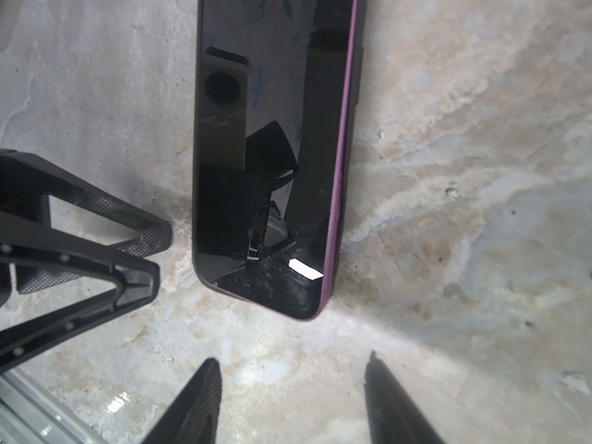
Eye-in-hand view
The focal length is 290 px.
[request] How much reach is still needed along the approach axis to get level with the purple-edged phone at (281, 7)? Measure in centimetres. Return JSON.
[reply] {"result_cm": 7.7}
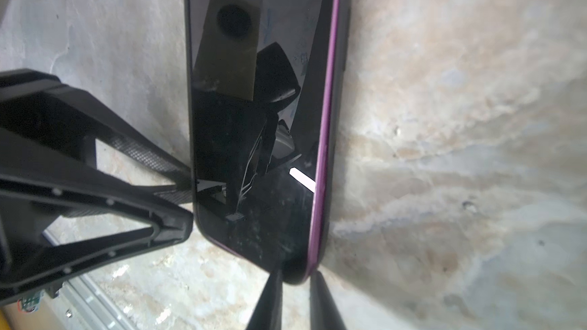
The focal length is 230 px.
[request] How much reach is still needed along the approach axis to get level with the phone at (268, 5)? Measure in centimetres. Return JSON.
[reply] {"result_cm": 3.4}
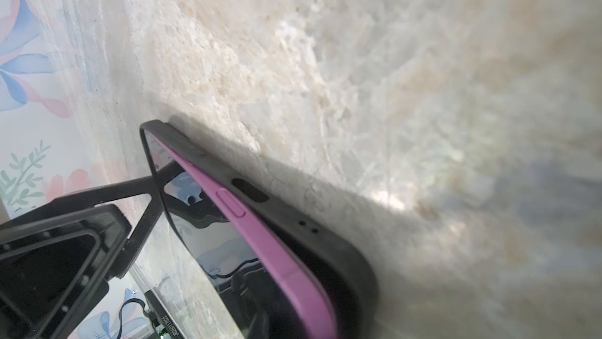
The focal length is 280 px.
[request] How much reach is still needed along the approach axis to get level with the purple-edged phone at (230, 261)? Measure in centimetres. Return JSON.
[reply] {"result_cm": 2.2}
